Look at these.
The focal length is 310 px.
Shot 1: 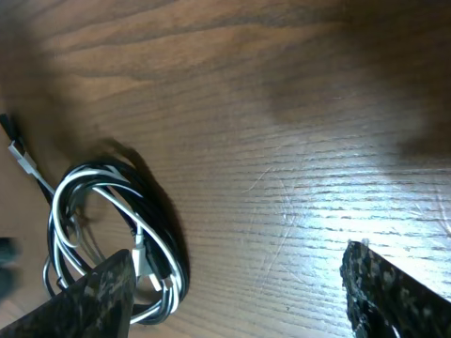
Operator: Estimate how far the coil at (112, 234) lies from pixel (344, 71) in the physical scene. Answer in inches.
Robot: 7.9 inches
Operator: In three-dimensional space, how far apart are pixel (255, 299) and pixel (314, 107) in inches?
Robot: 4.5 inches
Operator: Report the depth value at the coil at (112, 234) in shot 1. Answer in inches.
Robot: 9.3 inches
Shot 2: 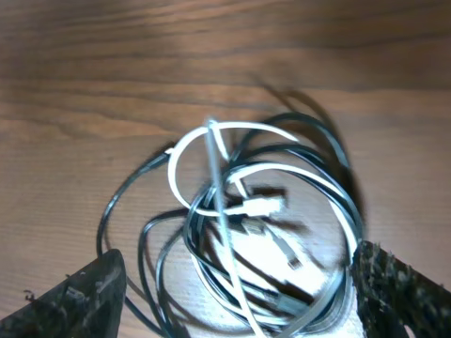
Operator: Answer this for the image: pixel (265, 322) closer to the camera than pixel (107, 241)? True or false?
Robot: True
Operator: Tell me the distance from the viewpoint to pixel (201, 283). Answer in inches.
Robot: 9.2 inches
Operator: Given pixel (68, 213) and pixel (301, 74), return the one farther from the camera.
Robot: Pixel (68, 213)
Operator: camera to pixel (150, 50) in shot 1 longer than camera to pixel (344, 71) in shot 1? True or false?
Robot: True
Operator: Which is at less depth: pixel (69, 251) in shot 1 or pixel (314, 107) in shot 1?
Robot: Pixel (314, 107) in shot 1
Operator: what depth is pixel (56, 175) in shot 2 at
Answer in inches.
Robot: 10.3 inches
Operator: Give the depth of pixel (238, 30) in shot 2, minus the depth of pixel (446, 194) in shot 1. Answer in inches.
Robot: 3.6 inches
